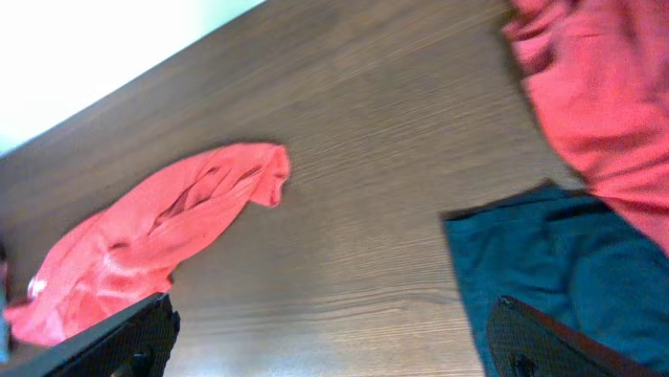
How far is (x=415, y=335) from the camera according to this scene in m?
0.375

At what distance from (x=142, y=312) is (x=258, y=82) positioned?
41.8cm

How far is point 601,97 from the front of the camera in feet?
0.945

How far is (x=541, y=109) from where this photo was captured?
0.308 meters

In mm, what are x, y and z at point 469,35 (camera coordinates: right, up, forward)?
(145, 160, 354)

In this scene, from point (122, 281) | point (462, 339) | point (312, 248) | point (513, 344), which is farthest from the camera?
point (122, 281)

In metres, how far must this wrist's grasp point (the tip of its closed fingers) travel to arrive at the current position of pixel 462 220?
0.285

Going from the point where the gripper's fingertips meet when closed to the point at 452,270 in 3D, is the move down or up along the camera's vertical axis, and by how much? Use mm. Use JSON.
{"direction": "down", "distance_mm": 54}

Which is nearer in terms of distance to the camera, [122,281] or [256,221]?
[256,221]

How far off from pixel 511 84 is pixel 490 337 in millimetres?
315

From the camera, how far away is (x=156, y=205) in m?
0.501

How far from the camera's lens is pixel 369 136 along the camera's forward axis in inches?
15.59

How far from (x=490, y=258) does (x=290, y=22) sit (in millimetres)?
369

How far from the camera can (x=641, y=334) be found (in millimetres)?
282

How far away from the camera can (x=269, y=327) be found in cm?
44.8

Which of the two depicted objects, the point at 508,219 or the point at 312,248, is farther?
the point at 312,248

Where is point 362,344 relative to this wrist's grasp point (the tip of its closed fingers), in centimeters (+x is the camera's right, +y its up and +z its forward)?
(3.6, -14.9, 30.4)

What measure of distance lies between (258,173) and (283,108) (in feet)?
0.298

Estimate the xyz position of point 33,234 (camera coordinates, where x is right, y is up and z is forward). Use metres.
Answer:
(-0.582, -0.091, 0.657)

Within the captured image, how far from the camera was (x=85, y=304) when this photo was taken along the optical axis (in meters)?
0.556

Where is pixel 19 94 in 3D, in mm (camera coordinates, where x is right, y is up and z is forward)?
(-480, 142, 516)

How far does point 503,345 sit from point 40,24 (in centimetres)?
54.5

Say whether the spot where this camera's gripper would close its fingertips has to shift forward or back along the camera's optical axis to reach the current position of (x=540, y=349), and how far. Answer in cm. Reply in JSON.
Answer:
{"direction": "back", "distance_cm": 2.2}

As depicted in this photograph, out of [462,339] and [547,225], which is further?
[462,339]

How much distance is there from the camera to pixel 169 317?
3.66 inches

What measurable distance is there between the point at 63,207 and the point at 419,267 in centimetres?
64.6

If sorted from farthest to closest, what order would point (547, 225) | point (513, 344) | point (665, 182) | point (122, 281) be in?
point (122, 281)
point (547, 225)
point (665, 182)
point (513, 344)
